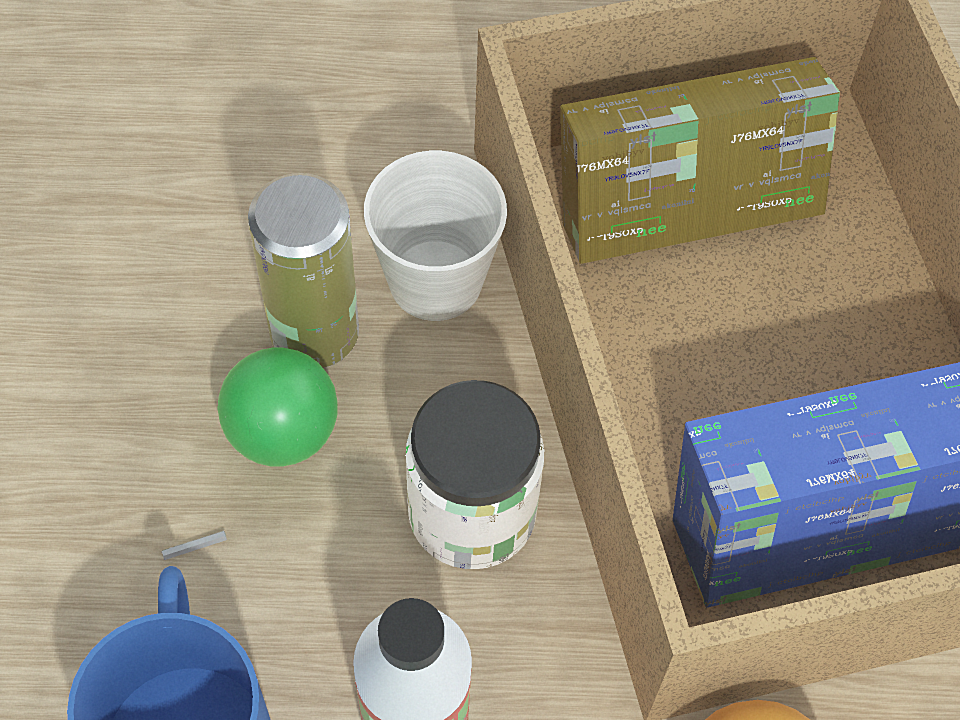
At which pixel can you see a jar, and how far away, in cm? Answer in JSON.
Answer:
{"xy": [474, 474], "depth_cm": 83.1}

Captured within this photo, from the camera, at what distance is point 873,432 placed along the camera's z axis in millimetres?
848

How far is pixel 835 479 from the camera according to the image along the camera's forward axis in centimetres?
83.0

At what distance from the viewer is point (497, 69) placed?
0.93 m

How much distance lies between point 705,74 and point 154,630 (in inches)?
18.72

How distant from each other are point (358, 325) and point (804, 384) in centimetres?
26.5

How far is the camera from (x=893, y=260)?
101.1 cm

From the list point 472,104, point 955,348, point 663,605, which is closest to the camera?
point 663,605

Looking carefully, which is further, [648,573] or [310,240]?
[310,240]

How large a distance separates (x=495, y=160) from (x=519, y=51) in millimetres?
66

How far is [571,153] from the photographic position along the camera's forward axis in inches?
37.38

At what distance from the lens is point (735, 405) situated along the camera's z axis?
0.96m

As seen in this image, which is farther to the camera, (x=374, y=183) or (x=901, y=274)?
(x=901, y=274)

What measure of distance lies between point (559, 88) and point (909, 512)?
32.7 centimetres

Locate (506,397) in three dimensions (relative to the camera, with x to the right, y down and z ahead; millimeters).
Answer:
(14, 19, 851)

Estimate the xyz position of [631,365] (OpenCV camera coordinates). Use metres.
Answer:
(0.090, 0.003, 0.973)

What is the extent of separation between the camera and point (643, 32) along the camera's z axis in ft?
3.16

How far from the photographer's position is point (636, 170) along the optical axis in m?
0.95
